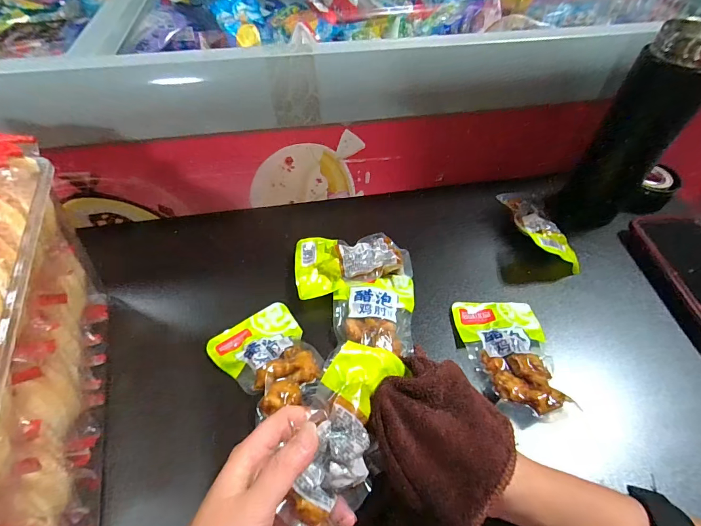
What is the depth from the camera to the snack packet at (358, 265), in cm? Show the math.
Opposite edges: (294, 272), (407, 253)
Actual span across the view: about 12.1 cm
Span in pixels = sqrt((407 - 294)^2 + (272 - 253)^2) = 115 px
Focal length: about 370 px
Depth = focal length * actual span / span in pixels = 370 * 12.1 / 115 = 38.9 cm
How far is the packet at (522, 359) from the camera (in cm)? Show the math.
Opposite edges: (485, 302), (539, 418)
Actual span across the view: about 11.7 cm
Span in pixels = sqrt((539 - 485)^2 + (418 - 302)^2) = 128 px
Depth = focal length * actual span / span in pixels = 370 * 11.7 / 128 = 33.8 cm
